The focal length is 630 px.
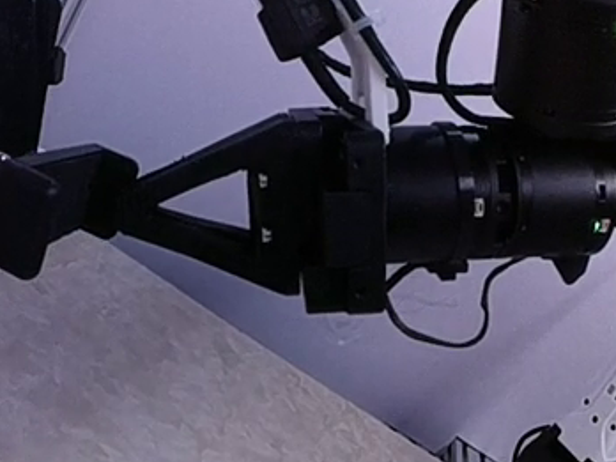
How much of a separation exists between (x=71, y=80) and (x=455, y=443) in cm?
70.1

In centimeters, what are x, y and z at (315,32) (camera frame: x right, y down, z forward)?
(0.4, -7.3, 22.4)

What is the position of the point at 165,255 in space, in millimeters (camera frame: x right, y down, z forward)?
(-187, 32, 809)

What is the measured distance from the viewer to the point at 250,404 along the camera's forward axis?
0.585m

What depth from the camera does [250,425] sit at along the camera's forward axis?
54.9 centimetres

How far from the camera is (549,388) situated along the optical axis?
29.11 inches

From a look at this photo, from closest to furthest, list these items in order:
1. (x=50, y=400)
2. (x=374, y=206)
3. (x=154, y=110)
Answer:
(x=374, y=206) < (x=50, y=400) < (x=154, y=110)

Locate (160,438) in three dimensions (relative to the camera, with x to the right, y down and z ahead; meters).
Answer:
(-0.115, 0.162, 0.462)

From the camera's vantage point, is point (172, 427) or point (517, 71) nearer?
point (517, 71)

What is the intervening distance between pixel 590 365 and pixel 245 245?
0.647 metres

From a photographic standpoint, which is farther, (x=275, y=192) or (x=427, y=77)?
(x=427, y=77)

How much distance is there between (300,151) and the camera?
21.2 cm

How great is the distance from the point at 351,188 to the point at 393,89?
5.3 centimetres

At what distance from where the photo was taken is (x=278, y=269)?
0.223 m

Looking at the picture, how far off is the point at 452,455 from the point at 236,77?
1.763ft

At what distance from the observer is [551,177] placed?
0.232 metres

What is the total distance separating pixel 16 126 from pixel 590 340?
26.48 inches

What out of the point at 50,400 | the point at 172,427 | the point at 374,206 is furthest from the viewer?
the point at 172,427

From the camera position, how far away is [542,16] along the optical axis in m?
0.214

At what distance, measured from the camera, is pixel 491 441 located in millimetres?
766

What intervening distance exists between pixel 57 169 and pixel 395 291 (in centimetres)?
59.2

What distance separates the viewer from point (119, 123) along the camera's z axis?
79.2 cm

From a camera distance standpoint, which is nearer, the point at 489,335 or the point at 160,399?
the point at 160,399
